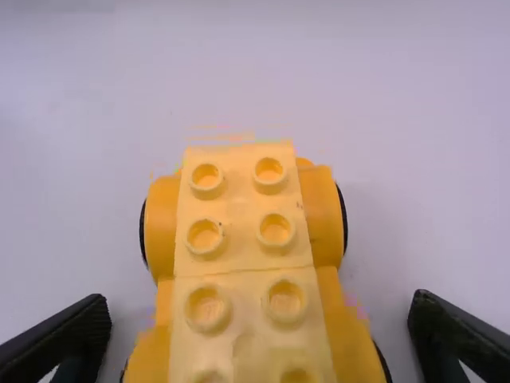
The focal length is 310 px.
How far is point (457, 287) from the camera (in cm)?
10.3
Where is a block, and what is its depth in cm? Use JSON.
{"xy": [241, 221], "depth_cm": 7.6}
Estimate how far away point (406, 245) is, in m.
0.112
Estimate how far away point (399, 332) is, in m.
0.096
